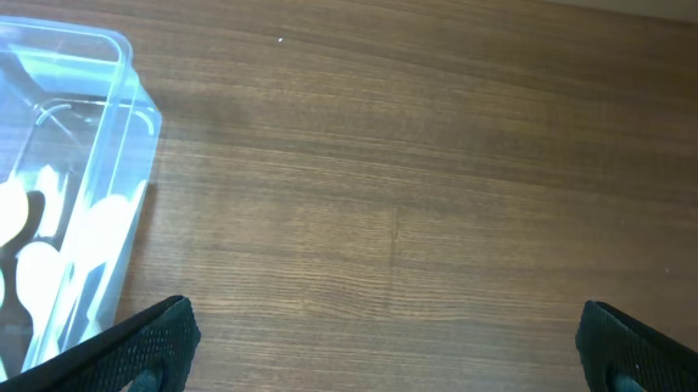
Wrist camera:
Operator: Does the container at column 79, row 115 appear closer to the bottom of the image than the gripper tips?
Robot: No
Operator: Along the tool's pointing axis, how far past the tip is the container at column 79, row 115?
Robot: Roughly 10.9 in
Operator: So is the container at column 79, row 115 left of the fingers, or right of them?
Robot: Left
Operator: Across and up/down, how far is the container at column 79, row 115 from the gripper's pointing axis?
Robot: 11.2 in left; 1.2 in down
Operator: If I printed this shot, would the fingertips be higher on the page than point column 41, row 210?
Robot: No
